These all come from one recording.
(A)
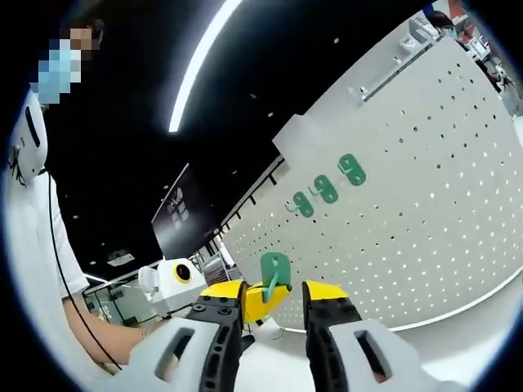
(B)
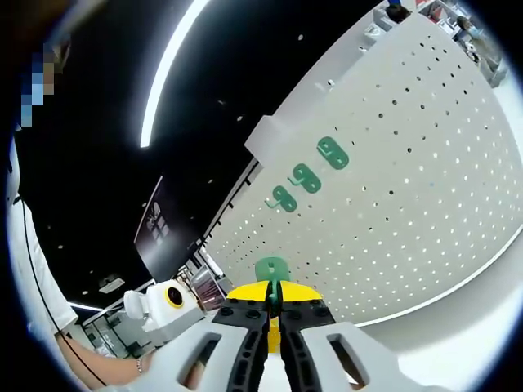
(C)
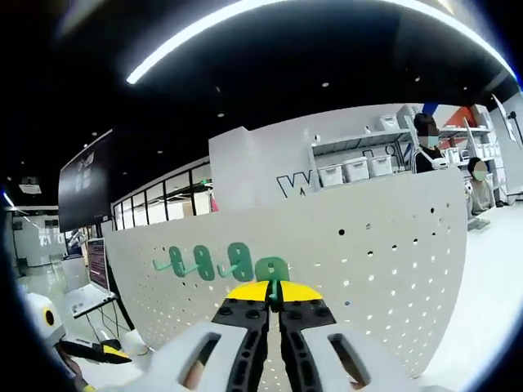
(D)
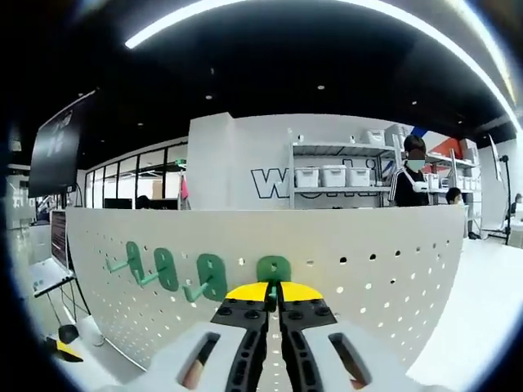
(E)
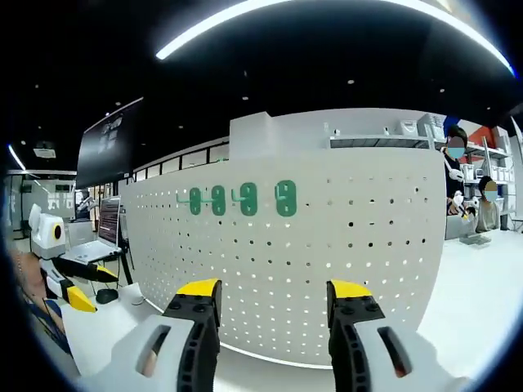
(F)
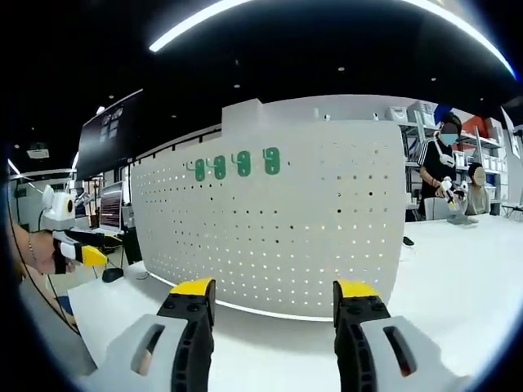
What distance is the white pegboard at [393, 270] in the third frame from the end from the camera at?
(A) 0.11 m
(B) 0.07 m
A
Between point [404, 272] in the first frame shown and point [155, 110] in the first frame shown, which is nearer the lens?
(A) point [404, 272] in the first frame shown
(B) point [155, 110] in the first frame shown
A
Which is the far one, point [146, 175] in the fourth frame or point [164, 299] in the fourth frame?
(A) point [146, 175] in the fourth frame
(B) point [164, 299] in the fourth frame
A
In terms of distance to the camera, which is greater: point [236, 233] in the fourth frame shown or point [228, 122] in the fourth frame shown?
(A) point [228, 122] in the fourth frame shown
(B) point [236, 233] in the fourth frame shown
A
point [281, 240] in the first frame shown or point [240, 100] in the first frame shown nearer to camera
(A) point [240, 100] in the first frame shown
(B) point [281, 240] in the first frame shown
B
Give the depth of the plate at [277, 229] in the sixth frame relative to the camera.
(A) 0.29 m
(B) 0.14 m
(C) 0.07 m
A
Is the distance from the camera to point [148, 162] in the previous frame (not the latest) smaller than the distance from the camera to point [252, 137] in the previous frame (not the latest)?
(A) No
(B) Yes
A
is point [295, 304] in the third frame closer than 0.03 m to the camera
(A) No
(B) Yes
A
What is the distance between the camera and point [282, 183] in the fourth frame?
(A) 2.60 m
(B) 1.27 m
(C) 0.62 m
A
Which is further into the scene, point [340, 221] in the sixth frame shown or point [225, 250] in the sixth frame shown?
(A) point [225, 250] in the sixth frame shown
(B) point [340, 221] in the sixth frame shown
A
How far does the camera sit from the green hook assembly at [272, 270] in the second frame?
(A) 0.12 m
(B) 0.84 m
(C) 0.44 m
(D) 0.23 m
A
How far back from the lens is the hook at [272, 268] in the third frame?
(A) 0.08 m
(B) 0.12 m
B
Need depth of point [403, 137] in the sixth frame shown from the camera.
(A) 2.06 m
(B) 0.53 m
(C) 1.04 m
A
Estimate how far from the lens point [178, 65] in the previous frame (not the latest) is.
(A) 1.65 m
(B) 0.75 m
A
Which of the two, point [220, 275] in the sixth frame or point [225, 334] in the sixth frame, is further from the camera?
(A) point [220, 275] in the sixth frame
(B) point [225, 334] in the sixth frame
A
